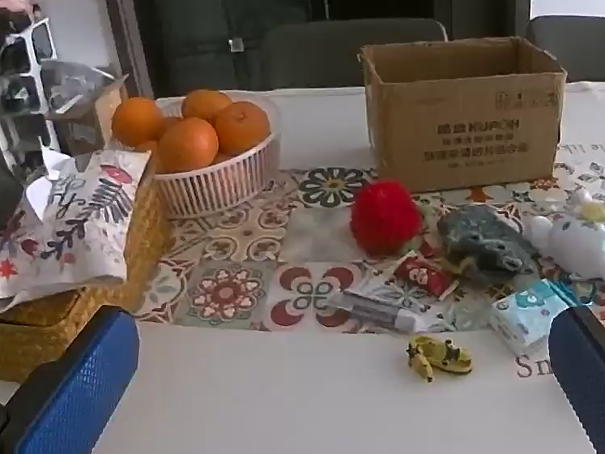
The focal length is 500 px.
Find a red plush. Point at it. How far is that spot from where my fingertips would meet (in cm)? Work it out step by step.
Where the fingertips would meet: pixel (342, 298), depth ~ 13.1 cm
Red plush: pixel (386, 216), depth ~ 50.6 cm
Ahead = object depth - fingertip depth = 50.6 - 13.1 = 37.5 cm
Right of the fingertips ~ 4.4 cm
Down from the fingertips ~ 1.3 cm
Straight-line distance = sqrt(ahead**2 + right**2 + down**2) = sqrt(37.5**2 + 4.4**2 + 1.3**2) = 37.8 cm
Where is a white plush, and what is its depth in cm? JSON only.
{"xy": [589, 238], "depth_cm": 44.5}
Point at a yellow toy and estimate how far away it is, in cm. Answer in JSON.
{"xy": [436, 356], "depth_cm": 39.2}
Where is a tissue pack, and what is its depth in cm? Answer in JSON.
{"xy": [536, 317], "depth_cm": 39.7}
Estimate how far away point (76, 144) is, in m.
1.825
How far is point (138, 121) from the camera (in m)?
0.655
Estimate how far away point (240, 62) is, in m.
1.924
